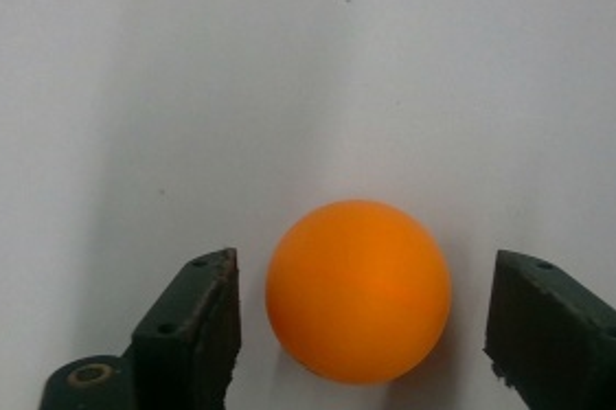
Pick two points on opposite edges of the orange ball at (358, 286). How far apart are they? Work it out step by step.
Real size ≈ 3.7 cm
Endpoints: (358, 200), (358, 382)
Apparent size = 382 - 200 = 182 px
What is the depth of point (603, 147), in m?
0.118
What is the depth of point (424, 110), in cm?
12.3
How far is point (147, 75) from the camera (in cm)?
13.1
